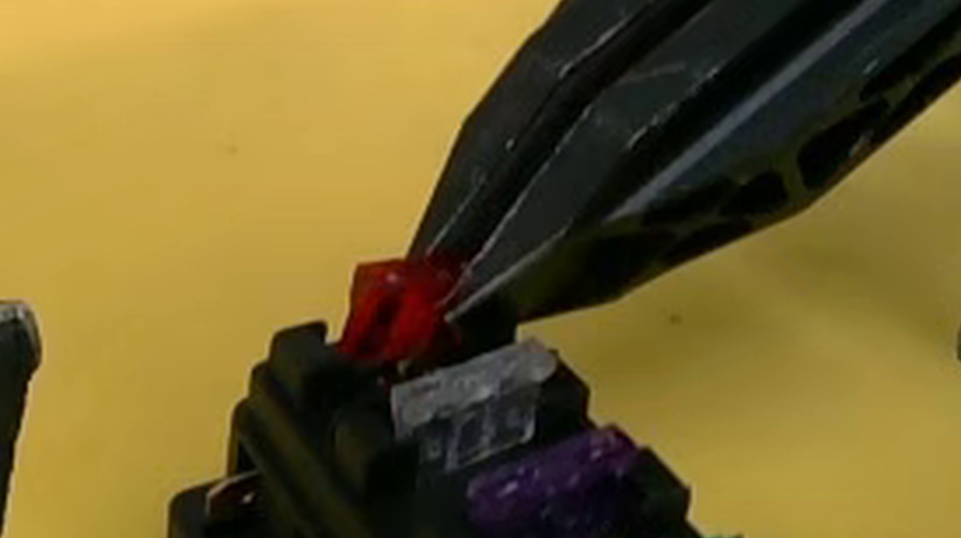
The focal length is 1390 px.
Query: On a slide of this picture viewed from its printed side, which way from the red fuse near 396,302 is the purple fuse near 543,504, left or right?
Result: Right
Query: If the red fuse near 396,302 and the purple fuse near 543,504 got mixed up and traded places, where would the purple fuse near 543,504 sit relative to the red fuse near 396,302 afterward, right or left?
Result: Left
